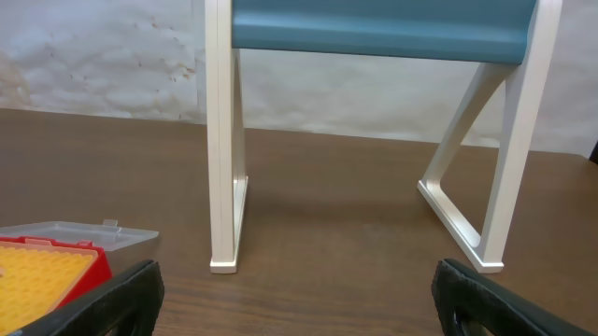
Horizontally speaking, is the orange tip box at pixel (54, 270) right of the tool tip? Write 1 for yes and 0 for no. 0
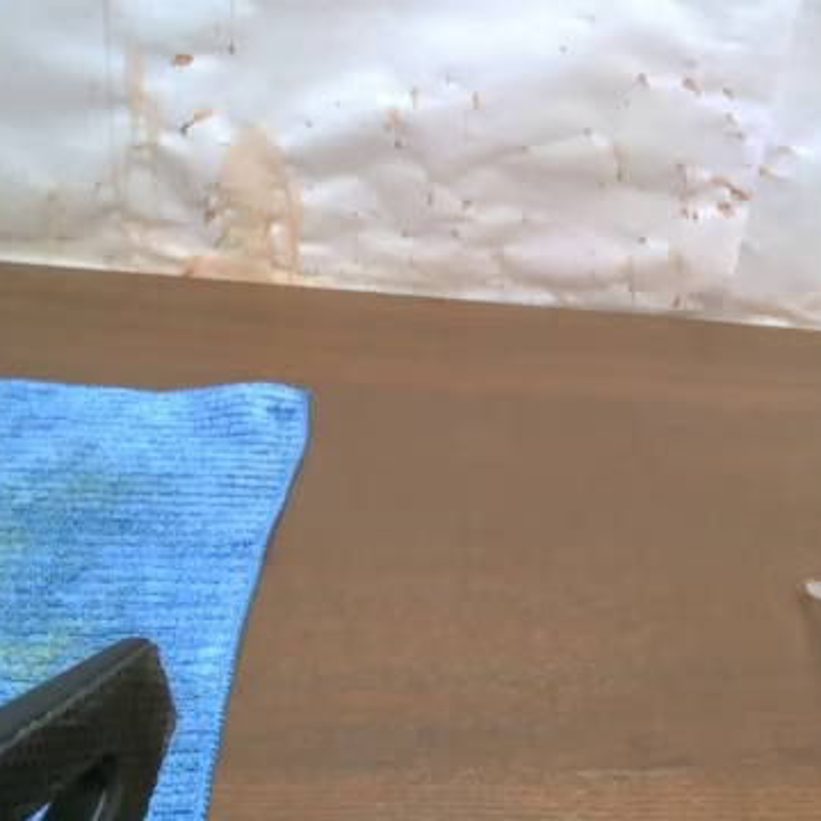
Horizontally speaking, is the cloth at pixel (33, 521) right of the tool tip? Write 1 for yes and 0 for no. 0
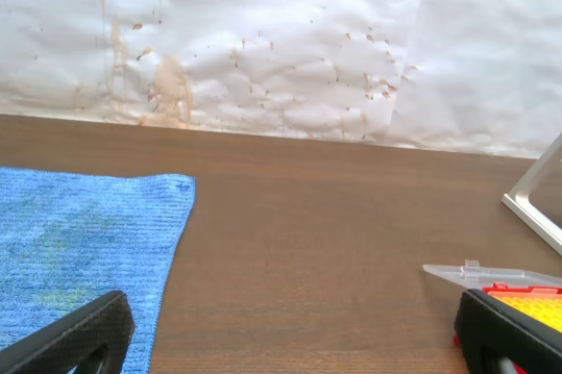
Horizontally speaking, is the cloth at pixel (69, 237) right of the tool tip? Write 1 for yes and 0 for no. 0
